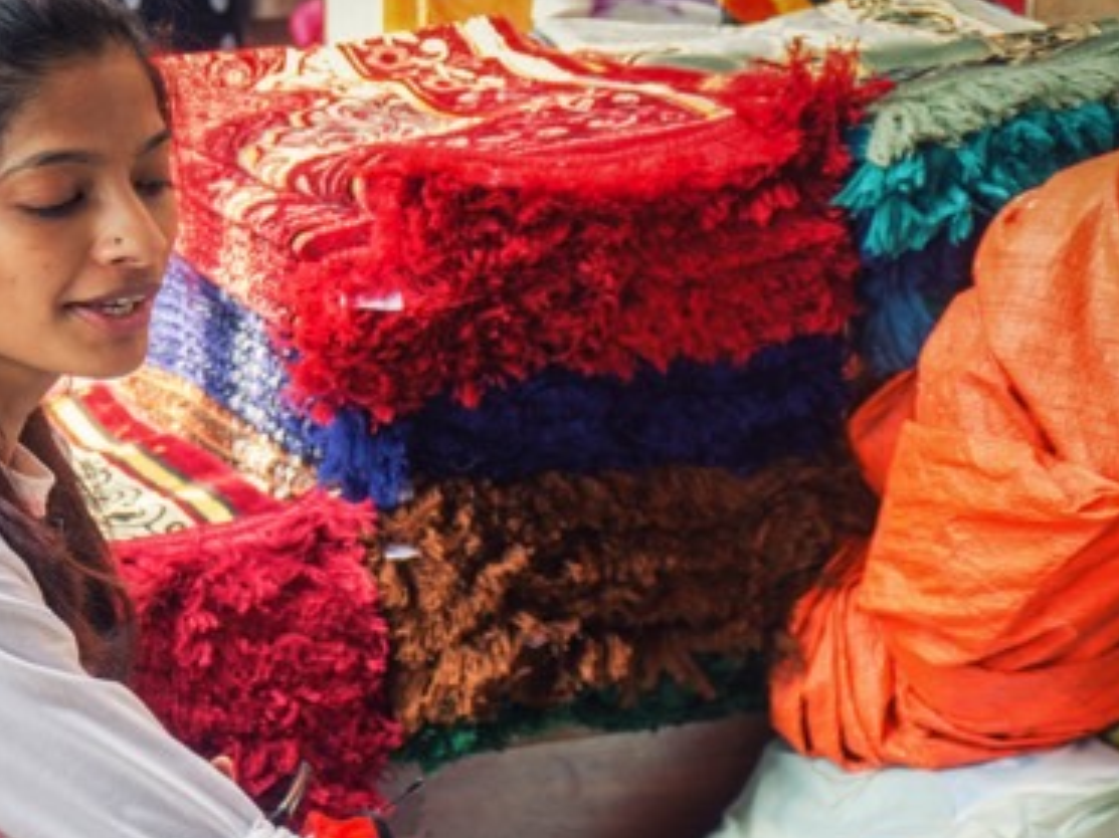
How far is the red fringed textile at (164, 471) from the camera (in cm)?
323.2
